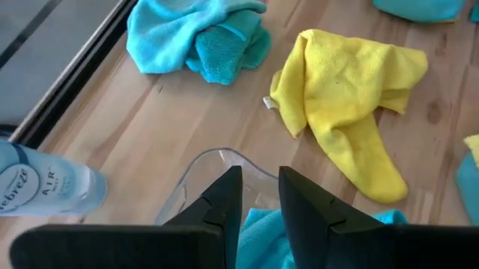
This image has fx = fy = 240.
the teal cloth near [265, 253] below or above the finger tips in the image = below
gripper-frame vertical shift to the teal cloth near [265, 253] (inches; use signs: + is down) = +5.5
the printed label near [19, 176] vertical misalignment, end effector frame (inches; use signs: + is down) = +1.4
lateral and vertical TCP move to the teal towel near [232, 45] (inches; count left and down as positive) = +0.9, -2.3
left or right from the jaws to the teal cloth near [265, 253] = right
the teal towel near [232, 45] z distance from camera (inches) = 12.2
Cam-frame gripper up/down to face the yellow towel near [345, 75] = up
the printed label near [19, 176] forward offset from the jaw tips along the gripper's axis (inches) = 2.6
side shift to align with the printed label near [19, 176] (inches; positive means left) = +7.2
